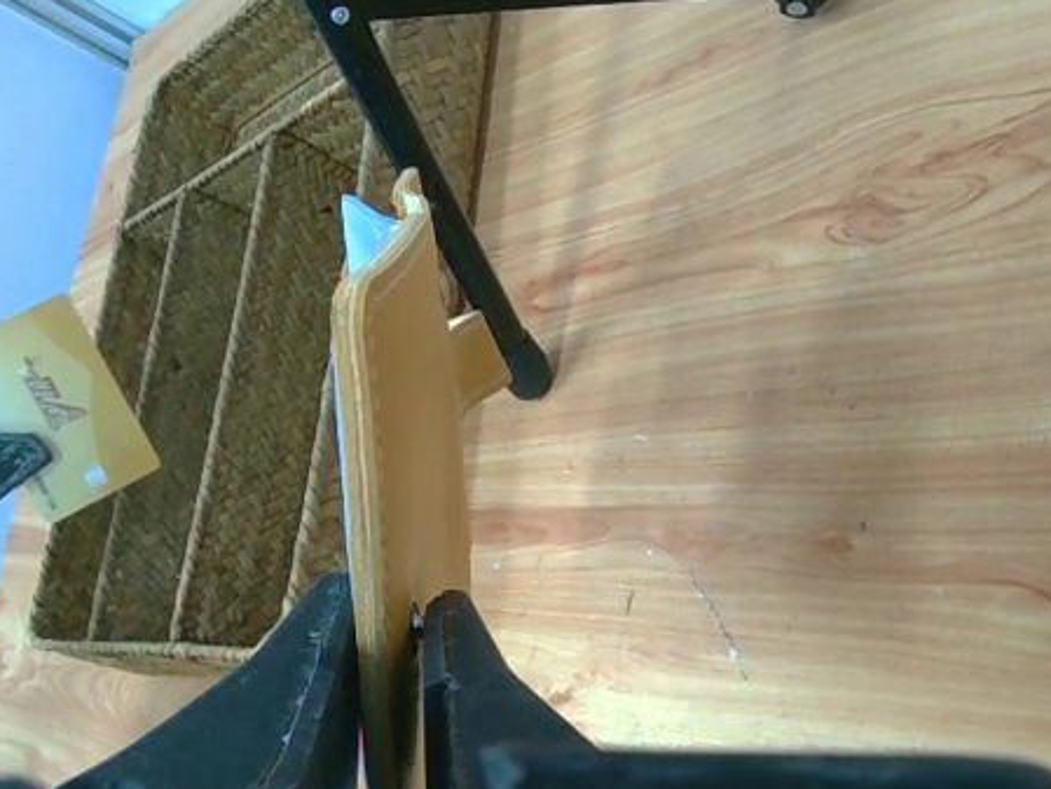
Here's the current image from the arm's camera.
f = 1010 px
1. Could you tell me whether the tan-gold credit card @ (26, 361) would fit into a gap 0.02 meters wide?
nope
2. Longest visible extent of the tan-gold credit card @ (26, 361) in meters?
0.08 meters
